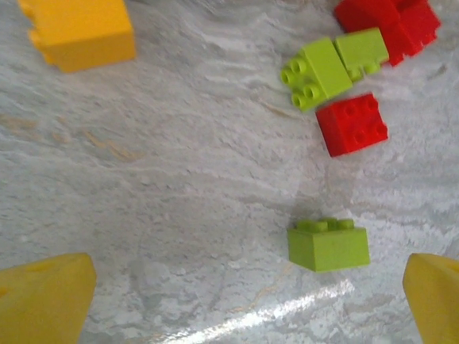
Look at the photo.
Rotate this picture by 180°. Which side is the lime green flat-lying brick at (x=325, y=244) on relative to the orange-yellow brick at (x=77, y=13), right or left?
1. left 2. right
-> 1
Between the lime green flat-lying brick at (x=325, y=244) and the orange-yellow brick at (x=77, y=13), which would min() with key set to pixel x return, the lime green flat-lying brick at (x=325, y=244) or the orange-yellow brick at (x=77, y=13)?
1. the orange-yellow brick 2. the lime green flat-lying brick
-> 1
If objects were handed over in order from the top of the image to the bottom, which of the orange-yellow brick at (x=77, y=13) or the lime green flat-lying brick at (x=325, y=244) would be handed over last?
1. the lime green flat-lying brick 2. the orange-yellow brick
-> 1
